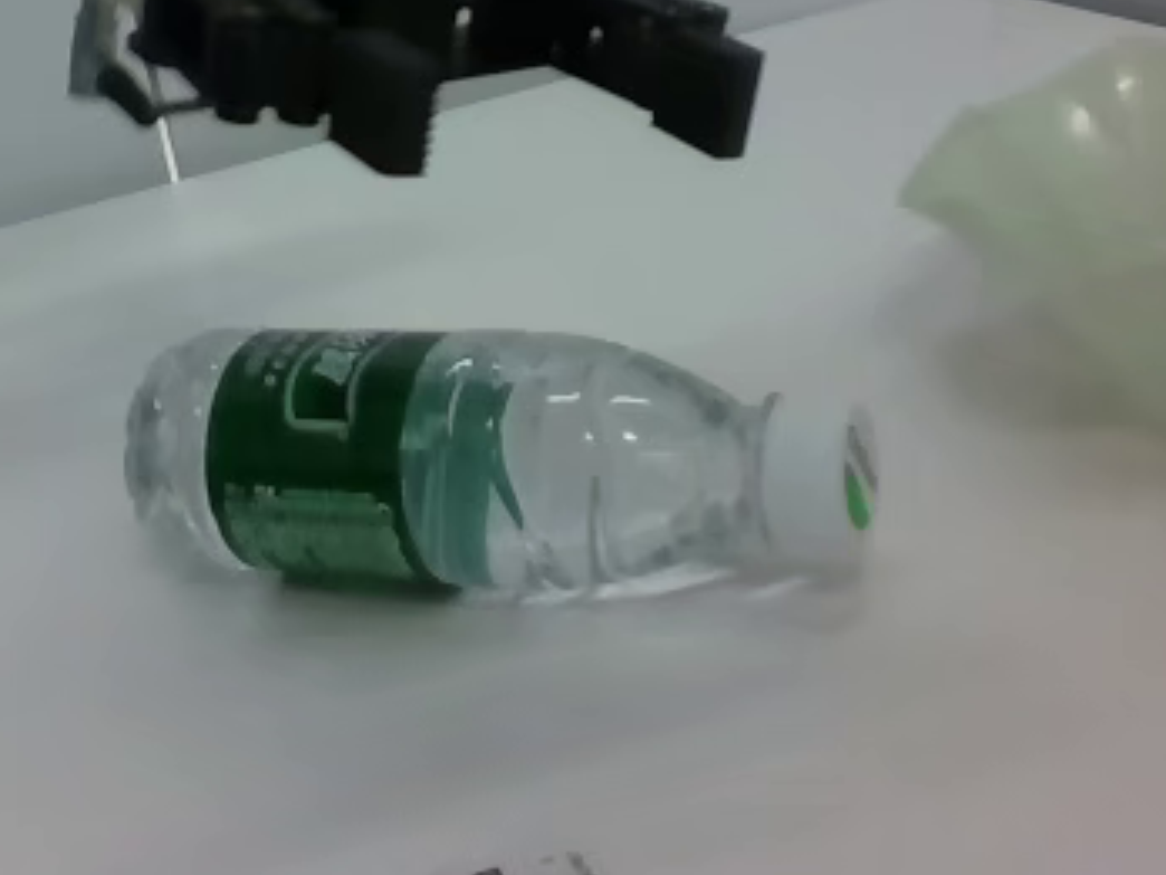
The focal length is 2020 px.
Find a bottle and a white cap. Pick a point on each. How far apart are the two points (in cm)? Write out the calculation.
Bottle: at (507, 464), depth ≈ 44.7 cm
White cap: at (819, 487), depth ≈ 42.3 cm
Gap across the image ≈ 6.3 cm
Depth gap = 44.7 − 42.3 = 2.4 cm
Straight-line distance = √(gap across the image² + depth gap²) = √(6.3² + 2.4²) = 6.7 cm
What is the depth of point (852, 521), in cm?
42.3
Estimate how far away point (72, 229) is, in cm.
84.2
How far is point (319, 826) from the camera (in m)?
0.399
